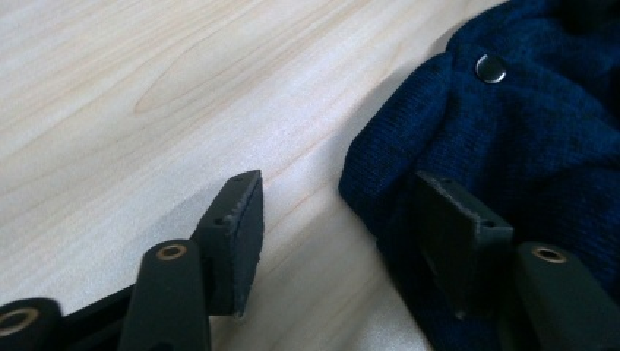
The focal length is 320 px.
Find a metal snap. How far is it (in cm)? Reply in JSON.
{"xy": [490, 68], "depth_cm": 10.9}
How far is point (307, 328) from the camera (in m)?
0.10
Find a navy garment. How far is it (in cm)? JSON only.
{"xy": [512, 132], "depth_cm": 9.7}
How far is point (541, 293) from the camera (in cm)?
5.4
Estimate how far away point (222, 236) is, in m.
0.07
